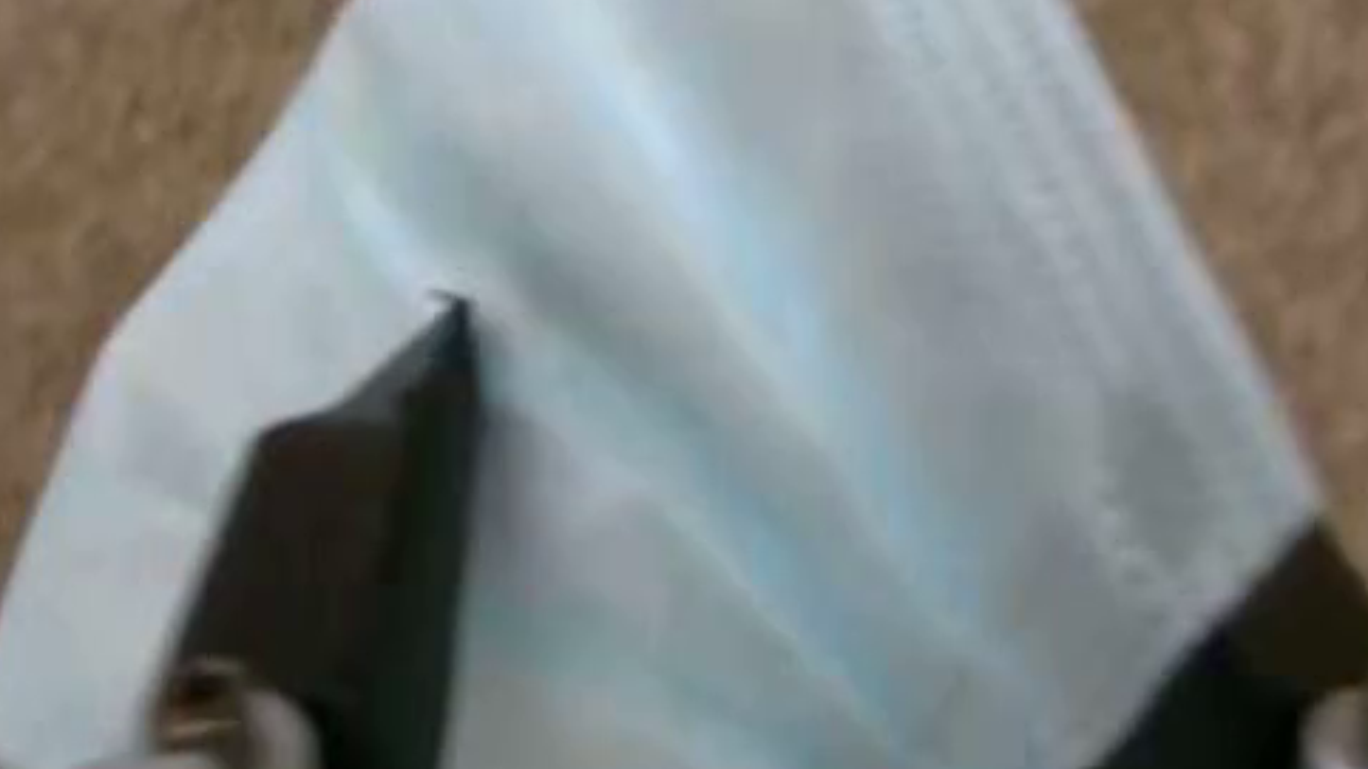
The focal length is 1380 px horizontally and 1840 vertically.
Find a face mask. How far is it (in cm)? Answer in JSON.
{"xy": [886, 435], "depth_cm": 12.3}
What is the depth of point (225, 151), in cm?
14.4
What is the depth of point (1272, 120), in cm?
14.1
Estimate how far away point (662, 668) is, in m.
0.13
